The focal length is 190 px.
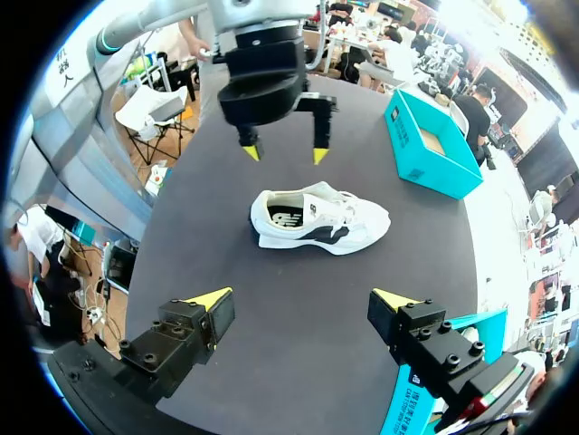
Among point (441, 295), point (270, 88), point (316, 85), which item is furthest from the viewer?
point (316, 85)

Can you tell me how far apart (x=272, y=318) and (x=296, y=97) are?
346 millimetres

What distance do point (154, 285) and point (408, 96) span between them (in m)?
1.011

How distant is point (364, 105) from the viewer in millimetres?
658

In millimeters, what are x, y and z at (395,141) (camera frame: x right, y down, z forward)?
(311, -271, 541)

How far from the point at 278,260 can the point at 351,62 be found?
2867 mm

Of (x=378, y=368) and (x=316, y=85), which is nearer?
(x=378, y=368)

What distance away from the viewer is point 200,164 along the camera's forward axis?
1.441 ft

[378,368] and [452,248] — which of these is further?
[452,248]

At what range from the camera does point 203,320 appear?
0.070 metres

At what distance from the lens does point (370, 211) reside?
360 mm

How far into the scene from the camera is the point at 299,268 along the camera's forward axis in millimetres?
371

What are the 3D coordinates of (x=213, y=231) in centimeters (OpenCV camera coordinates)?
(-19.1, 1.8, 37.5)

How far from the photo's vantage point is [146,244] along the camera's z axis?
336mm

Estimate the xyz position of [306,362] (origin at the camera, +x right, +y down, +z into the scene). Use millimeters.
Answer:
(7, 269, 295)

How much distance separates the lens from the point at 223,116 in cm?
52.6

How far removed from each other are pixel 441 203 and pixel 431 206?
0.066m

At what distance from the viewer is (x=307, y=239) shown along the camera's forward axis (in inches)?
13.76

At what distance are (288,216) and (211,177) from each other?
0.763ft

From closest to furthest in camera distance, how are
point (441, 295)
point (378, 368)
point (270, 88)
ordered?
point (270, 88) → point (378, 368) → point (441, 295)

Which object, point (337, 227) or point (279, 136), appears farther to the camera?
point (279, 136)

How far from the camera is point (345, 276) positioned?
0.375 metres

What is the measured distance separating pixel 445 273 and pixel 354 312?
0.301 meters
